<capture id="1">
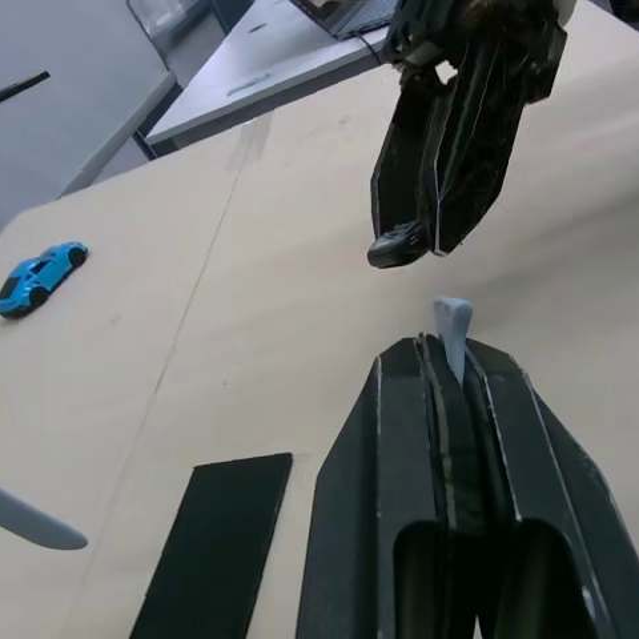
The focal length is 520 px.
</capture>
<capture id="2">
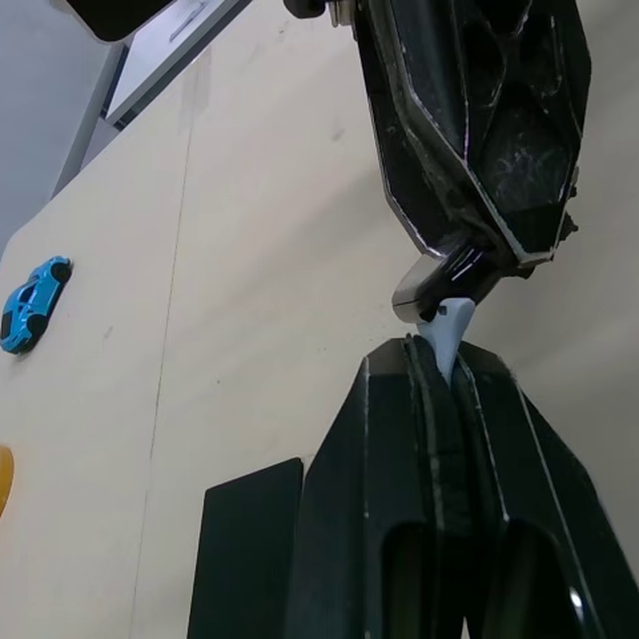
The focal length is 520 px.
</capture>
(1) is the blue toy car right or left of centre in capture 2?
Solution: Left
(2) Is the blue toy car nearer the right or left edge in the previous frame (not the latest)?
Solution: Left
